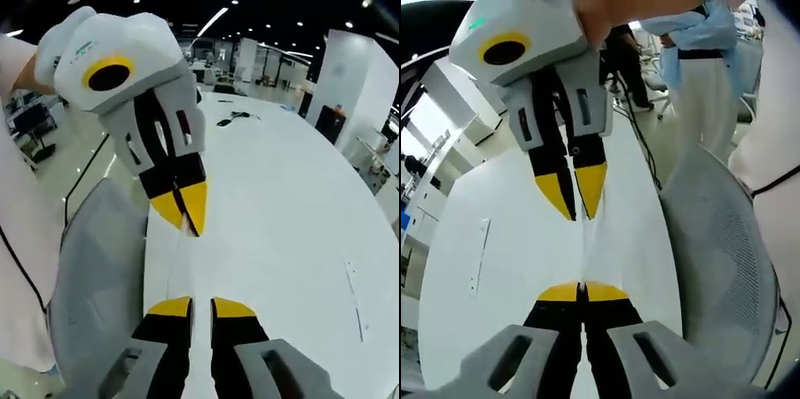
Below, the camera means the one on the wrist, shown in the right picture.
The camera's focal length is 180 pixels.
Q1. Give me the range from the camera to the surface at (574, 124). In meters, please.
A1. 0.113 meters

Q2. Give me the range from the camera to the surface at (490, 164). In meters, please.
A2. 0.807 meters

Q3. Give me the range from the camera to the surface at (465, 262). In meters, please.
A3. 0.483 meters

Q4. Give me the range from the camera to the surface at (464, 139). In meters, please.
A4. 2.269 meters

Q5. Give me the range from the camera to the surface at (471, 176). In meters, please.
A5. 0.840 meters

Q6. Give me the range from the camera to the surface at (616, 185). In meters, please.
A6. 0.467 meters

